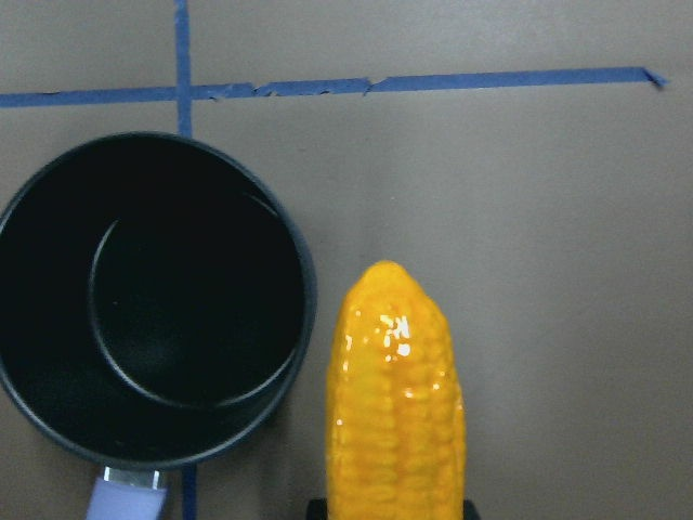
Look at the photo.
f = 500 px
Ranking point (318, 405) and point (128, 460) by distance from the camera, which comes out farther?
point (318, 405)
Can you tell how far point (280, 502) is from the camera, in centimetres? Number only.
33.8
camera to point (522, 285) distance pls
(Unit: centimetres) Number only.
33.3
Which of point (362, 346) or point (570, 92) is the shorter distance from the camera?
point (362, 346)
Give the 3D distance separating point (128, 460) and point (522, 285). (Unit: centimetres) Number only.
25.6
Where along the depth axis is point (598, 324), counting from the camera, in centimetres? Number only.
33.0
